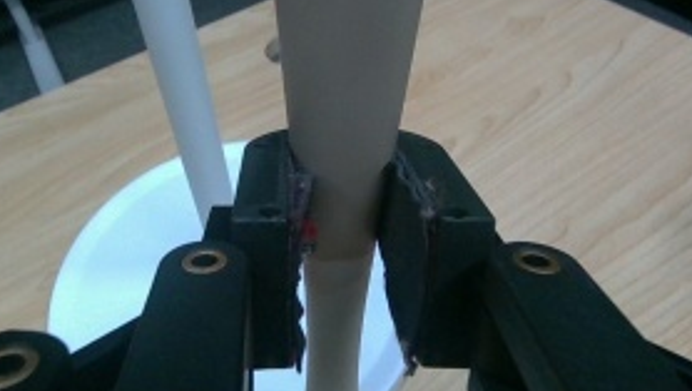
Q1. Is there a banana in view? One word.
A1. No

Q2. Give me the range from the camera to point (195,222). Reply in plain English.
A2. Maybe 33.3 cm.

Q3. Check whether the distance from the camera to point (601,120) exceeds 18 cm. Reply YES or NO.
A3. YES

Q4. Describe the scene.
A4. A black two-fingered gripper holds an upright, beige-grey cylindrical object over a light wood-grain surface. Behind it are a round white object and a slim white pole. A dark floor shows at the top left.

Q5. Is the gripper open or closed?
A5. Closed around an object

